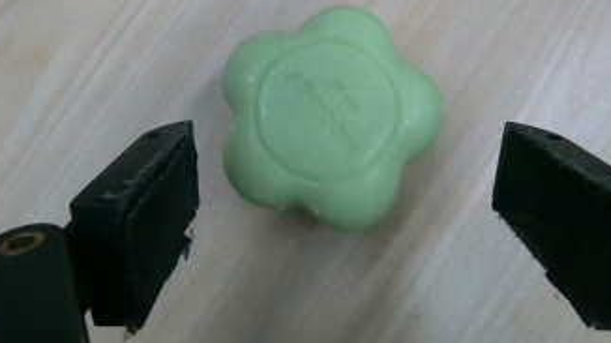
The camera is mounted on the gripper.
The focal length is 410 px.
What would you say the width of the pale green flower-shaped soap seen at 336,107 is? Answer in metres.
0.056 m
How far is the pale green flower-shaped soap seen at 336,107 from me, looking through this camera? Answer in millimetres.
108 mm
